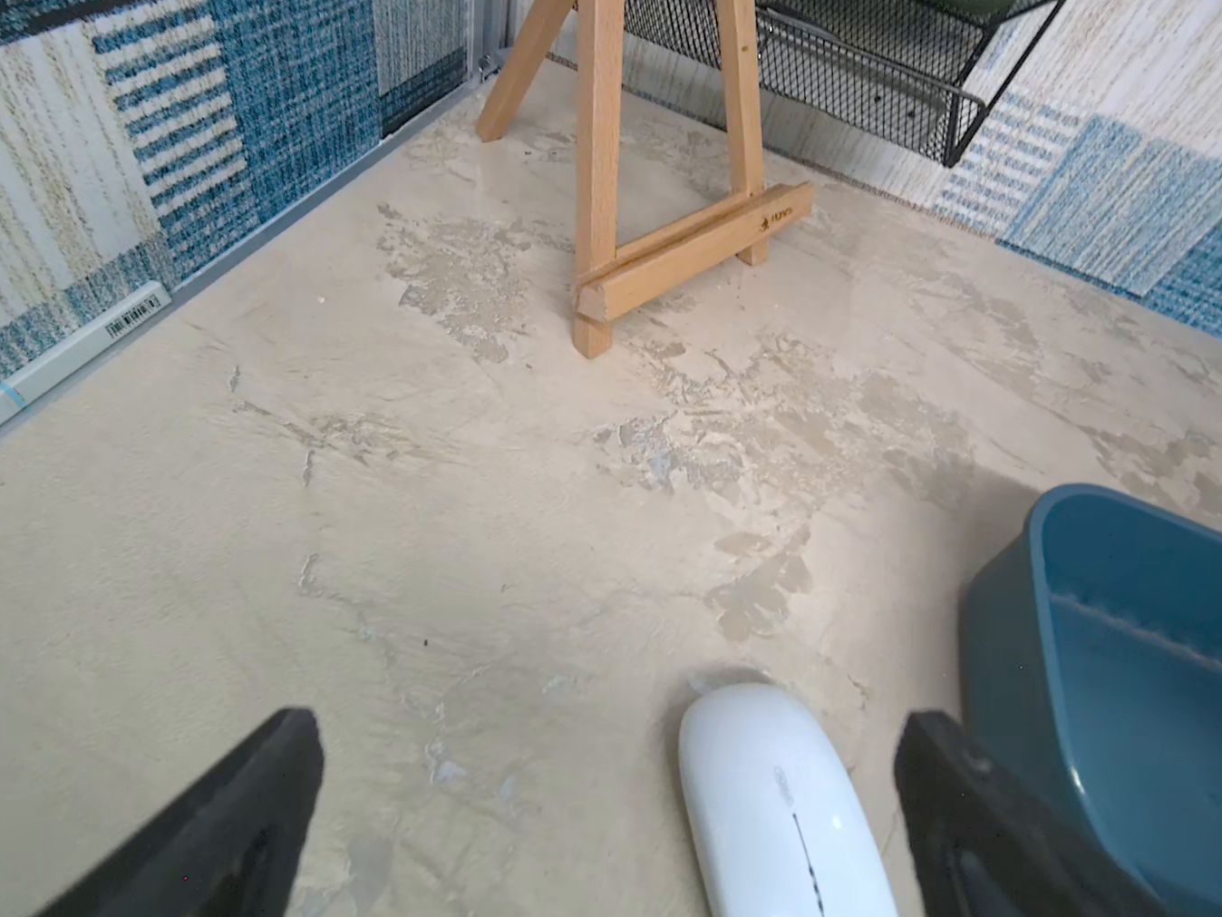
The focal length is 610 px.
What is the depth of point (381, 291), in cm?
34.3
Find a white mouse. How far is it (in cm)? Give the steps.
Location: (799, 891)
Edge pixels: (697, 852), (861, 807)
Span in pixels = √((861 - 697)² + (852 - 807)²) = 170 px
Physical span ≈ 5.7 cm
Distance from the camera = focal length × physical span / span in pixels = 610 × 5.7 / 170 = 20.5 cm
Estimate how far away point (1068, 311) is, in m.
0.47
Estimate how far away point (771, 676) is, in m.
0.26
